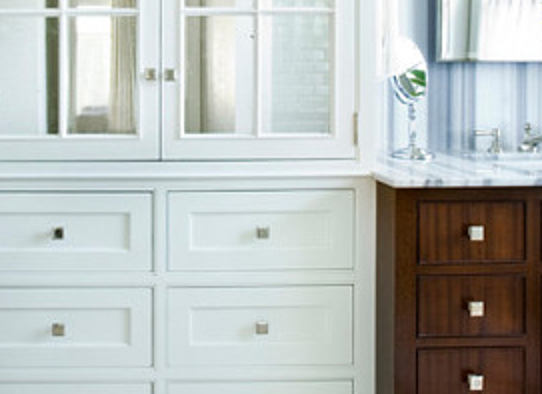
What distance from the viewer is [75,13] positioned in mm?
2070

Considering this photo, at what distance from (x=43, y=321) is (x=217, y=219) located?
1.80ft

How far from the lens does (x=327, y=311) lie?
7.23 feet

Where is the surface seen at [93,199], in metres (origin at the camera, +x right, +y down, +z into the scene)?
(-0.49, 0.00, 2.13)

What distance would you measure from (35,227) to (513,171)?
1.31 m

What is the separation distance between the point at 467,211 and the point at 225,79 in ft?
2.43

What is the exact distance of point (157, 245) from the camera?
7.05 feet

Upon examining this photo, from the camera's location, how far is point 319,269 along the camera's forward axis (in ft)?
7.17

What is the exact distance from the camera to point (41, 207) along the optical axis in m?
2.13

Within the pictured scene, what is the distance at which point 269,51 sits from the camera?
2.11 m

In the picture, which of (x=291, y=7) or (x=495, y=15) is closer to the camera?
(x=291, y=7)

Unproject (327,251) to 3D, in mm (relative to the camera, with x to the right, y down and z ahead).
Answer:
(155, 145, 2178)

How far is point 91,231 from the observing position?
2147 millimetres

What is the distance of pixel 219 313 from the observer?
7.17ft

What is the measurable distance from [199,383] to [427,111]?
114 cm

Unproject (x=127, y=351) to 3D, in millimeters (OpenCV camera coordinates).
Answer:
(-394, 414, 2185)

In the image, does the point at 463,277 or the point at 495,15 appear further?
the point at 495,15

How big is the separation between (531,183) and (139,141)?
41.1 inches

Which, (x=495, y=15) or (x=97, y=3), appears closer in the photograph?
(x=97, y=3)

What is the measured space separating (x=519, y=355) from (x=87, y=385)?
1158 mm

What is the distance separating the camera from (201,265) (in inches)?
85.1
